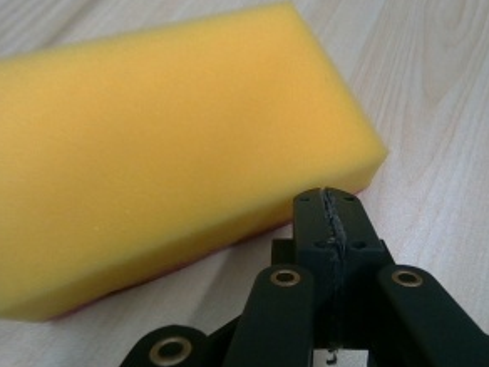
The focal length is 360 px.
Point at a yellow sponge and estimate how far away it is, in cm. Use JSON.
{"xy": [139, 141], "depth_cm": 10.2}
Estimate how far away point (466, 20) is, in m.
0.186
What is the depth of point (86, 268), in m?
0.088
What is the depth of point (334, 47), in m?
0.164
